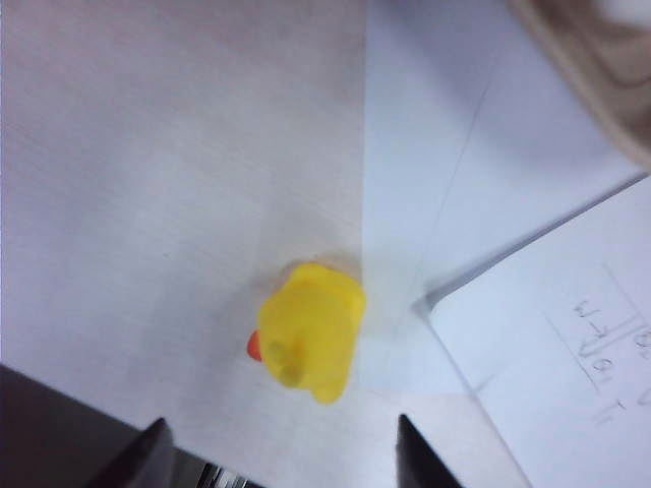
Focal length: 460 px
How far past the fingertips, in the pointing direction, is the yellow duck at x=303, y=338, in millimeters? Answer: 52 mm
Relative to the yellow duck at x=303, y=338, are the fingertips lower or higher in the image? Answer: lower
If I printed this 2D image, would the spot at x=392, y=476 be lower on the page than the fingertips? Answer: yes
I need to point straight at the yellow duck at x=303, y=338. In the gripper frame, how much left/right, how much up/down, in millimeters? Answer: 1 mm to the left, then 26 mm down
